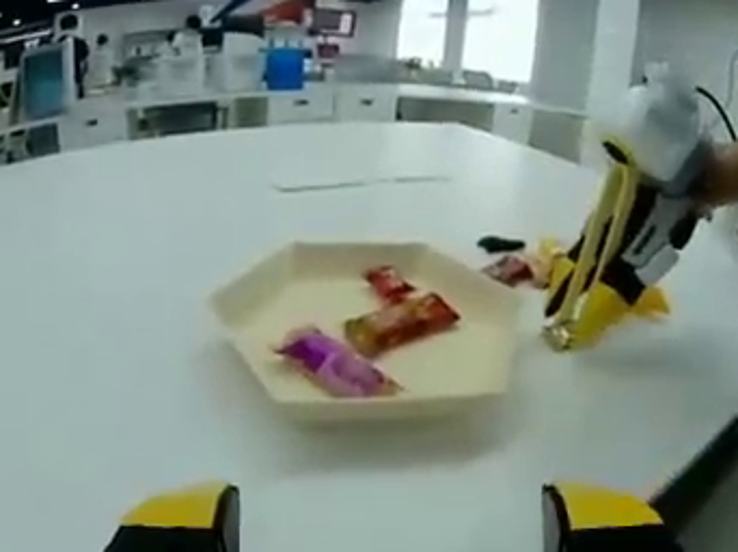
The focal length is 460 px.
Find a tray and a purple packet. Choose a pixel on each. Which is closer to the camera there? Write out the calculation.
Tray: at (309, 283), depth ≈ 37.7 cm
Purple packet: at (333, 365), depth ≈ 26.1 cm
Depths: 26.1 < 37.7
Closer to the camera: purple packet
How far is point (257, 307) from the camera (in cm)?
33.1
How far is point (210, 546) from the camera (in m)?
0.080
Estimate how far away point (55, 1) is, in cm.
403.5
